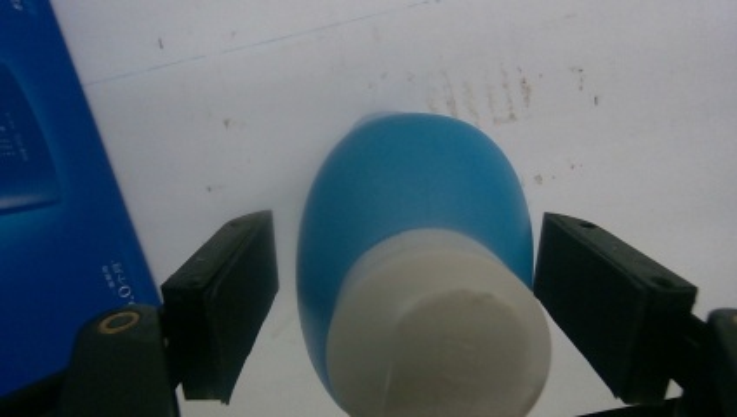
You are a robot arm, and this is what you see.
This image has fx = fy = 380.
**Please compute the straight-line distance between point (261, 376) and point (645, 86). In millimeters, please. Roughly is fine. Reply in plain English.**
Close to 335 mm.

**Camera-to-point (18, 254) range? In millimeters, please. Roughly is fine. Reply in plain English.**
Around 159 mm.

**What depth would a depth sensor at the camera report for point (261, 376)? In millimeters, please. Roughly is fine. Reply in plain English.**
I'd say 277 mm.

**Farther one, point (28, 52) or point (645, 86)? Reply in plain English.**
Looks like point (645, 86).

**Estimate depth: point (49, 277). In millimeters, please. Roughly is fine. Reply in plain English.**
Point (49, 277) sits about 172 mm away.

